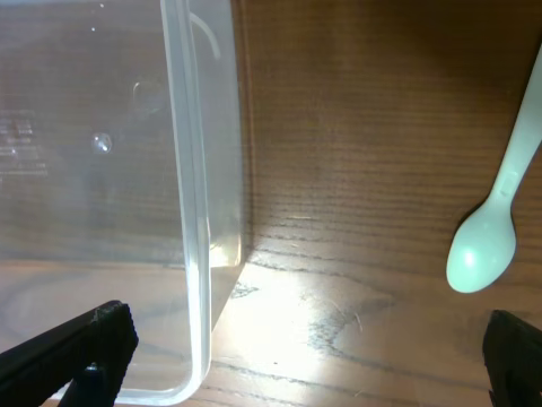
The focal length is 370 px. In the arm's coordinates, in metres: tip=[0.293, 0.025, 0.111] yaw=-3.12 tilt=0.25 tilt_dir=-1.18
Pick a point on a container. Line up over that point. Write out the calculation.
Container: at (95, 150)
Spot straight below the gripper: (324, 221)
Error right in the image ≈ -0.139 m
Error up in the image ≈ 0.040 m
Image right, in the arm's axes = (cos(yaw), sin(yaw)) = (cos(-3.12), sin(-3.12)) = (-1.000, -0.022)
Image up, in the arm's axes = (-sin(yaw), cos(yaw)) = (0.022, -1.000)
Move = error right × image right + error up × image up = -0.139 × (-1.000, -0.022) + 0.040 × (0.022, -1.000) = (0.140, -0.037) m
Goal = tip + move = (0.293, 0.025) + (0.140, -0.037) = (0.433, -0.012) m
Length of the move = √(0.140² + (-0.037)²) = 0.145 m
Already lined up (within 0.02 m)? 0.145 ≥ 0.02, so no
